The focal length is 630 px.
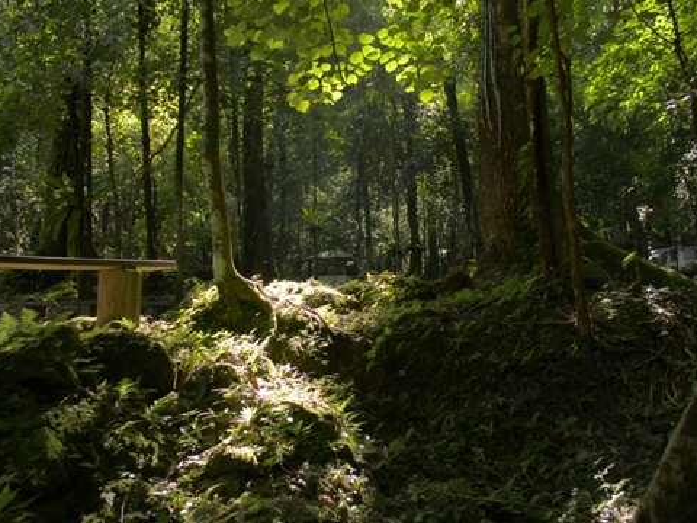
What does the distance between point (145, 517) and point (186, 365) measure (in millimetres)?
1697

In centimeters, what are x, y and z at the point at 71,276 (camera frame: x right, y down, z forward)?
(-648, 36, 1496)

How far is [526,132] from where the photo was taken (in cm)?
756

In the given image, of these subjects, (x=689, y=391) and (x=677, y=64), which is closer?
(x=689, y=391)

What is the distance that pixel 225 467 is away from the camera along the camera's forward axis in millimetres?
4300

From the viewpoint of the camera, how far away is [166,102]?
13454 mm

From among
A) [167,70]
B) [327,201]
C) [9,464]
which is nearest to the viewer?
[9,464]

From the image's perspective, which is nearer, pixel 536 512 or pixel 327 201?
pixel 536 512

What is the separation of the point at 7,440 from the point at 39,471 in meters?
0.37

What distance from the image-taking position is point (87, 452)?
405 centimetres

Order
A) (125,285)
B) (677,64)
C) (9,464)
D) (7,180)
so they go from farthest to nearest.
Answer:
(7,180)
(677,64)
(125,285)
(9,464)

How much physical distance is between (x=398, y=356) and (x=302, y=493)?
2.37 metres

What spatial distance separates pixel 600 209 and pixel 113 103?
16.3 m

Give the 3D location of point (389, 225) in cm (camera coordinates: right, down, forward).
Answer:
(301, -258, 4569)

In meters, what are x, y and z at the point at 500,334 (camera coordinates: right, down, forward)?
(1.45, 0.70, 5.98)

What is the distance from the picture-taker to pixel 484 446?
16.4ft

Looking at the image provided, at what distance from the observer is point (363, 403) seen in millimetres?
6033

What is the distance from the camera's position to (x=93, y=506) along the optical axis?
3.79m

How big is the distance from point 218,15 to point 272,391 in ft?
29.6

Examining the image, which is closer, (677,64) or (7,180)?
(677,64)

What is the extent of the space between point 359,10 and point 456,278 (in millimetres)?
20872

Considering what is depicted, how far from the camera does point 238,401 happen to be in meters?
5.13

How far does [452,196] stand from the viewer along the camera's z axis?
25.8 metres
